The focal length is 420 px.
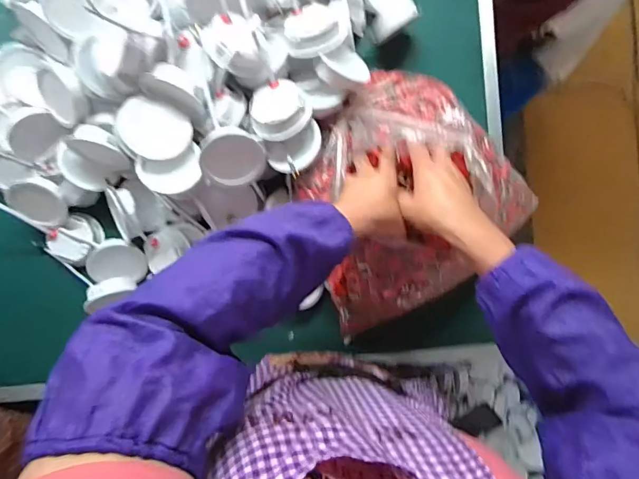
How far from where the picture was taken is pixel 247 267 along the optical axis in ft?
1.06

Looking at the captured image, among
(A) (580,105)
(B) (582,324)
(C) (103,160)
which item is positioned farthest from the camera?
(A) (580,105)

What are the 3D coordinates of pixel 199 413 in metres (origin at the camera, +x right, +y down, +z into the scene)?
(-0.070, 0.102, 0.244)

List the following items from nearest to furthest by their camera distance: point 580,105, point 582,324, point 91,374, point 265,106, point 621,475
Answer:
point 91,374
point 621,475
point 582,324
point 265,106
point 580,105

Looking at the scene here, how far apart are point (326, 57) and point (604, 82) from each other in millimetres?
1325

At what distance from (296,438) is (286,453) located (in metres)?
0.02

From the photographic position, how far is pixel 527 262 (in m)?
0.36

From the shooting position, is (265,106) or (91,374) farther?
(265,106)

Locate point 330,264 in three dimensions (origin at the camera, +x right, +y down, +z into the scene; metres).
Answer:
(0.010, 0.022, 0.377)

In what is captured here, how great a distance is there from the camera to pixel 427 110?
50.4 centimetres

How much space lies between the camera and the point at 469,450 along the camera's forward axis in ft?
1.01

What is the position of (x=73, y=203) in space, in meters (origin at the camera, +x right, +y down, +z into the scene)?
(-0.331, -0.048, 0.559)

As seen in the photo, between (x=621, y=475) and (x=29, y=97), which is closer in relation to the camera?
(x=621, y=475)

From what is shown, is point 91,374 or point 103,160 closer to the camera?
point 91,374

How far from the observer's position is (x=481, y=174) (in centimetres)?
43.6

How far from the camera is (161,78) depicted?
0.44 m

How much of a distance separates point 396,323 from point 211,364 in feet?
1.48

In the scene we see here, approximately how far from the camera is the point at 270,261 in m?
0.33

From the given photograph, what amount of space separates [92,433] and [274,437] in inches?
4.45

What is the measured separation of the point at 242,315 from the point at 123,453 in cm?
12.4

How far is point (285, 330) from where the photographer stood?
600mm

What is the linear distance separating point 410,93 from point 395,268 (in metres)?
0.22

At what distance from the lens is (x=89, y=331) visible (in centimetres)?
25.9
